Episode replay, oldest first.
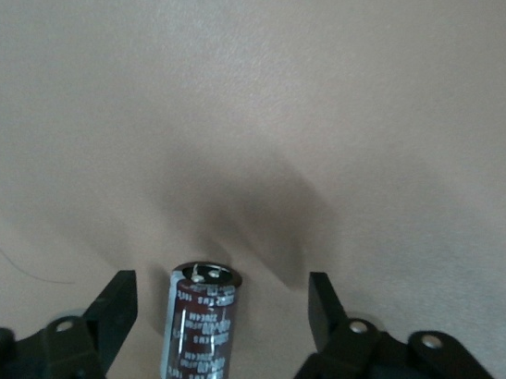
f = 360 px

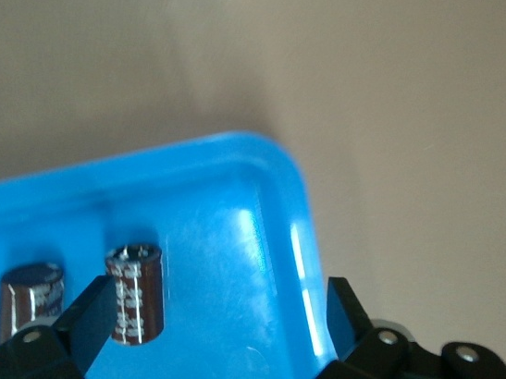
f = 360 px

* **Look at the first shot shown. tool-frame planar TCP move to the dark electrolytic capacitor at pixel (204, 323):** left: 5 mm, down: 1 mm
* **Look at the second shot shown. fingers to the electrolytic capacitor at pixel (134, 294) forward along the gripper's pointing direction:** 13 mm
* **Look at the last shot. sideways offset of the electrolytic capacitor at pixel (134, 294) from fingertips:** left: 44 mm
